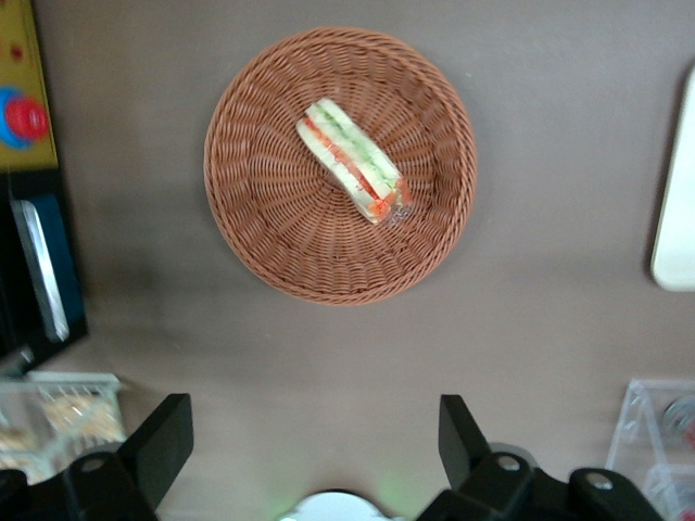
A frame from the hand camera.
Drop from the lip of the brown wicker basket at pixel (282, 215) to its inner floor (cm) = 4
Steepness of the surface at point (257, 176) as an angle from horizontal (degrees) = 1
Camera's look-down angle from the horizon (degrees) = 71
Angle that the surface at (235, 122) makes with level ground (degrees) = 55
